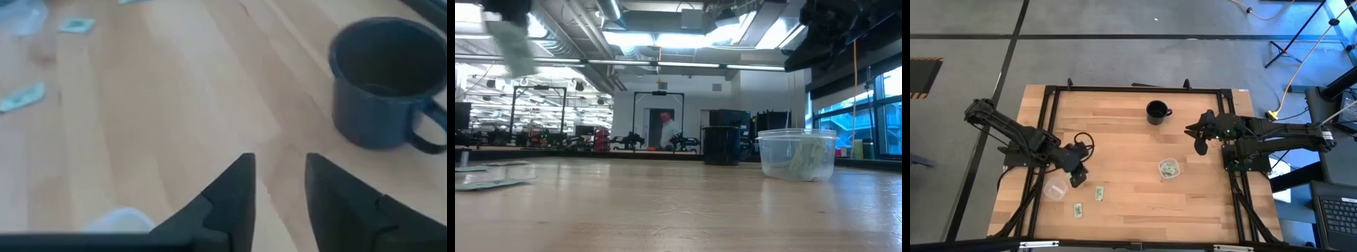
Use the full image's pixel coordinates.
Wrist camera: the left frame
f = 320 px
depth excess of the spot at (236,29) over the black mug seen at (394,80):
13.5 centimeters
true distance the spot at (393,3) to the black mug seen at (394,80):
17.0 centimeters
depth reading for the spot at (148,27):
49.7 centimeters
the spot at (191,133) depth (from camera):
36.8 centimeters
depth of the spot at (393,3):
42.2 centimeters
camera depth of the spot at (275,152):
33.3 centimeters
